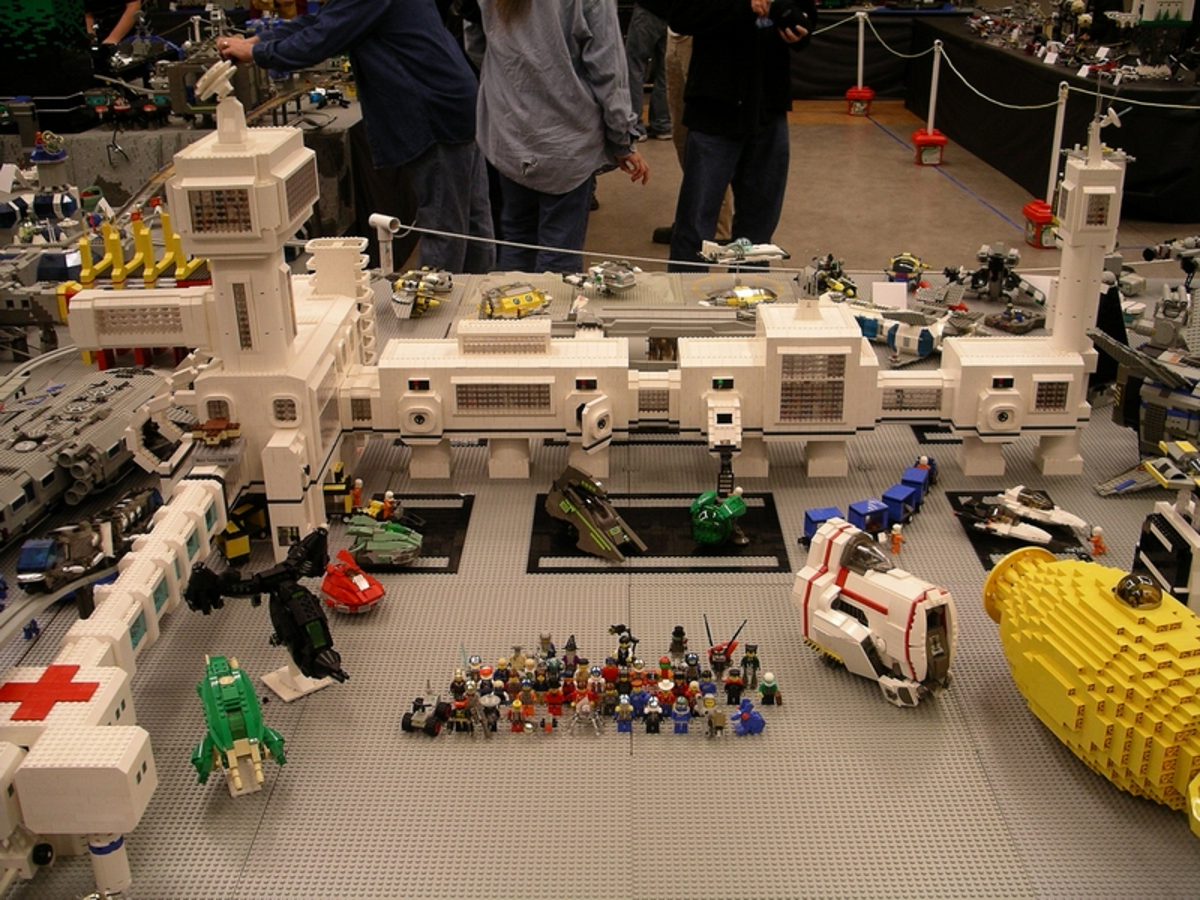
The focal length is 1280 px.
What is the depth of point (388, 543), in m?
1.816
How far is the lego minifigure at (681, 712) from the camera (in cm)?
145.6
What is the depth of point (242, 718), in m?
1.293
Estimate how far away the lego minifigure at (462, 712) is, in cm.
145.9
